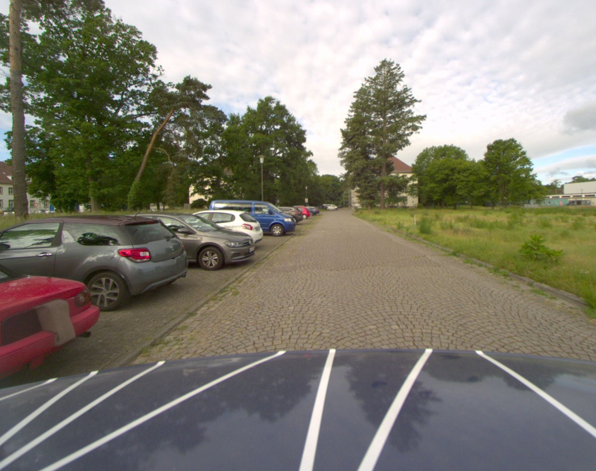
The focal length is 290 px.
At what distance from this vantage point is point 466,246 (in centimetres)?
890

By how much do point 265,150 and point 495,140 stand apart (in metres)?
46.8

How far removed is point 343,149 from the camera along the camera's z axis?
58.2m

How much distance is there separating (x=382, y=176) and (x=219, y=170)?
92.0 ft

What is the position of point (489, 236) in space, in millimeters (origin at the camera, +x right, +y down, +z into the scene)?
(8109, 60, 11190)

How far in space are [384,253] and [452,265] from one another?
2198 mm

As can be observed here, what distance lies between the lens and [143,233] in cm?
531

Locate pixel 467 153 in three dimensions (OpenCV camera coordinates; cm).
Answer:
(4419, -2119, 6760)

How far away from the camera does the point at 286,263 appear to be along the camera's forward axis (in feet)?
29.1

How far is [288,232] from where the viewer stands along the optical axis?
15626mm

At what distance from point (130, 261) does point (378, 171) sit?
5737cm

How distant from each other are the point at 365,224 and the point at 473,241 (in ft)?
42.5

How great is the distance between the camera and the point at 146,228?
5612 mm

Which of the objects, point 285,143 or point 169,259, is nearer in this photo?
point 169,259

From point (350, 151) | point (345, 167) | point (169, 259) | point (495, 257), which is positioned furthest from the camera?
point (345, 167)

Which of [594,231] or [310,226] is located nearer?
[594,231]

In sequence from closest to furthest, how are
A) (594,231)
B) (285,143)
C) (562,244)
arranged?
(562,244), (594,231), (285,143)

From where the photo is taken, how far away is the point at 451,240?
406 inches

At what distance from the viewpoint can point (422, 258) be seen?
27.6 ft

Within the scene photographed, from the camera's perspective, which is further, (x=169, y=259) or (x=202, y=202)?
(x=202, y=202)

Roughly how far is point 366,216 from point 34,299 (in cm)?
3305

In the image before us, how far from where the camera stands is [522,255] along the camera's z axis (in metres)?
6.00

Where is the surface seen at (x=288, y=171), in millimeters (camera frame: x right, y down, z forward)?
(-1652, -13998, 62362)
